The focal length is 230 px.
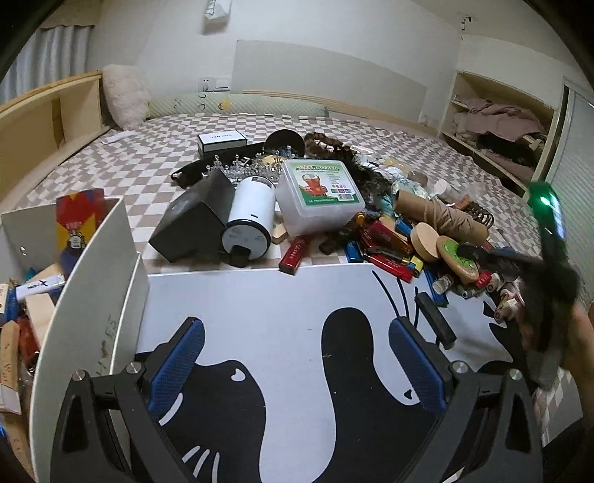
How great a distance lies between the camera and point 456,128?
1100mm

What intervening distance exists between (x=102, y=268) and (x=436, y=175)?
35.87 inches

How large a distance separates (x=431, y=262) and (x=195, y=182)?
460 millimetres

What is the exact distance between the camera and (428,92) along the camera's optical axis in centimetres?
100.9

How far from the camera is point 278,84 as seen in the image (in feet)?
3.060

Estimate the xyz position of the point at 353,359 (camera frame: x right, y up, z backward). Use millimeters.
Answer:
(58, -102, -202)

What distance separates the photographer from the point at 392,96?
1034 mm

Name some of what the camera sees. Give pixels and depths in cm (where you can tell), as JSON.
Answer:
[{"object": "white cylinder", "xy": [251, 219], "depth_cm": 25.3}, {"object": "black box", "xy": [193, 220], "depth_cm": 23.2}, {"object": "pillow", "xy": [124, 96]}, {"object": "green-labelled plastic box", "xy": [319, 194], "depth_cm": 27.6}, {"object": "black bar", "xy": [434, 319], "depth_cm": 23.4}, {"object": "white container", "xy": [97, 282]}]

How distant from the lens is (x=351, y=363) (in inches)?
7.82

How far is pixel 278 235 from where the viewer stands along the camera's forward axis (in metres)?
0.315

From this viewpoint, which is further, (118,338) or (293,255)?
(293,255)

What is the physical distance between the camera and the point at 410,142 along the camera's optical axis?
0.947 m

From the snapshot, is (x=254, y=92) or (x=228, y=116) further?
(x=254, y=92)

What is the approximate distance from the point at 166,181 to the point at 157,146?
10.01 inches

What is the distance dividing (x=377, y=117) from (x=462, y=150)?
629 millimetres

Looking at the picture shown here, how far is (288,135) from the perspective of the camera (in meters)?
0.462

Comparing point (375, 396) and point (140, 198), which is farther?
point (140, 198)

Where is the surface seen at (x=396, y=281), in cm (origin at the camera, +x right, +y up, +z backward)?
(14.0, -3.6, -29.0)
